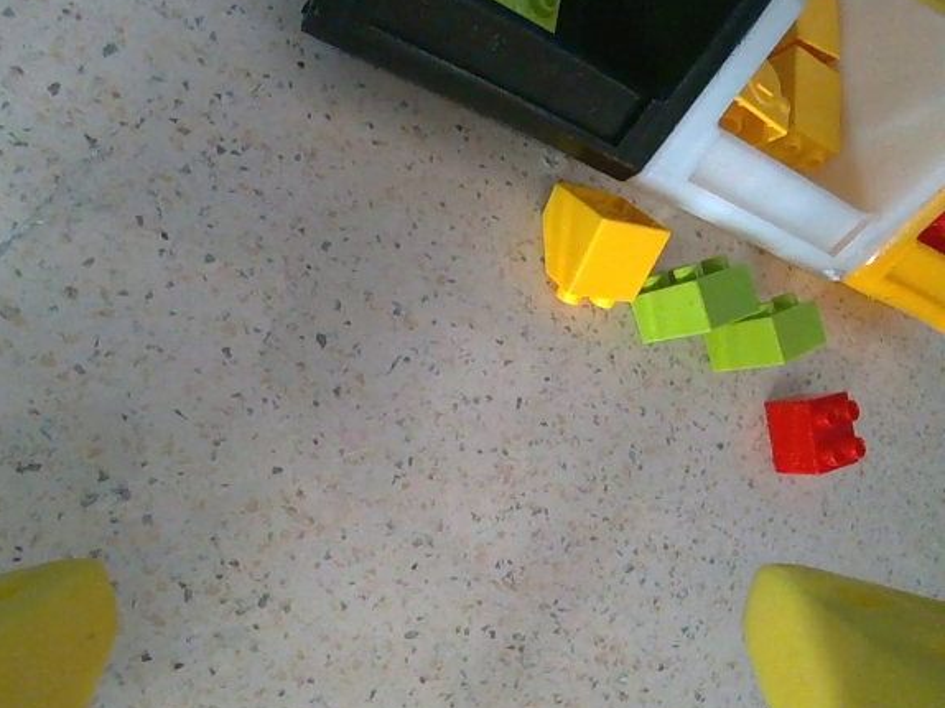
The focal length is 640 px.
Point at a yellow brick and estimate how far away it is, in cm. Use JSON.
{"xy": [600, 242], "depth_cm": 21.2}
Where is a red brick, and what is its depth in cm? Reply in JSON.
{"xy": [814, 435], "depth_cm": 26.5}
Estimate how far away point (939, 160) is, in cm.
23.9
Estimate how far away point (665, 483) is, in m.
0.249
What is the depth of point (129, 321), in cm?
16.6
